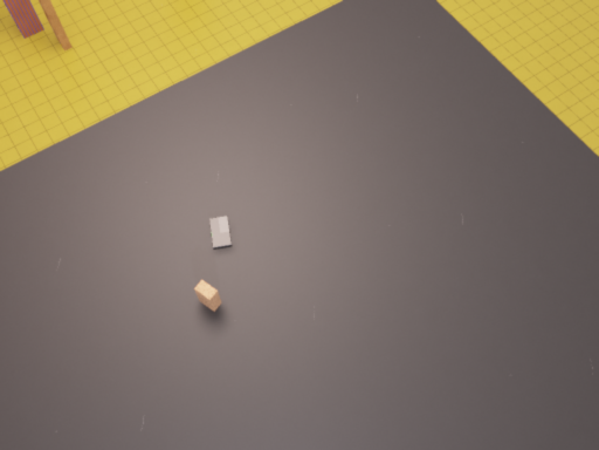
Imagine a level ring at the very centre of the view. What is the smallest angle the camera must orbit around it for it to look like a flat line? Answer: About 63°
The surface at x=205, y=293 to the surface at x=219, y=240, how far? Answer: About 12 cm
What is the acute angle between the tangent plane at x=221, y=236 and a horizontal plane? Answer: About 0°
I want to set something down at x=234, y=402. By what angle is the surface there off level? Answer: About 0°
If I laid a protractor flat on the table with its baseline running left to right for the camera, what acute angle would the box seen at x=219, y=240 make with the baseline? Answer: About 80°
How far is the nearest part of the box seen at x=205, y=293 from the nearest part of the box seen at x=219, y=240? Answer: About 8 cm
